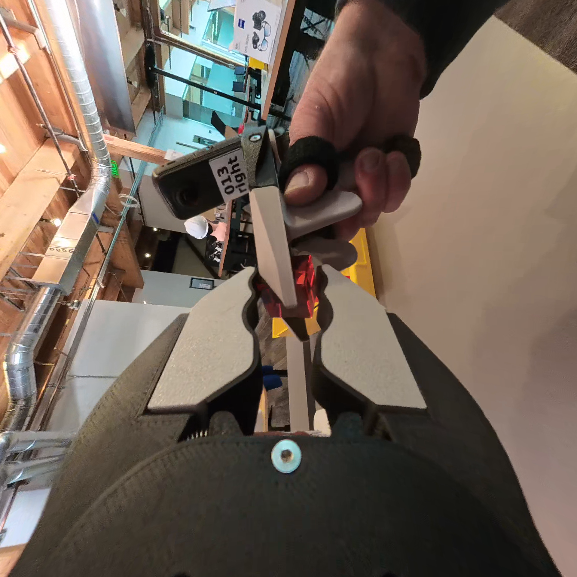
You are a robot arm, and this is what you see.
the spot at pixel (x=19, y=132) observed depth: 308.0 cm
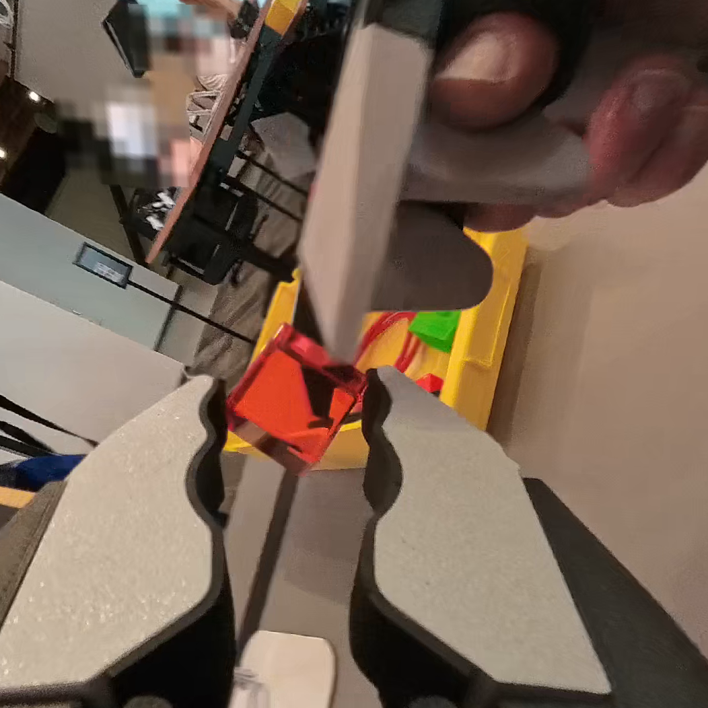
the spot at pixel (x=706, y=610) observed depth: 23.8 cm
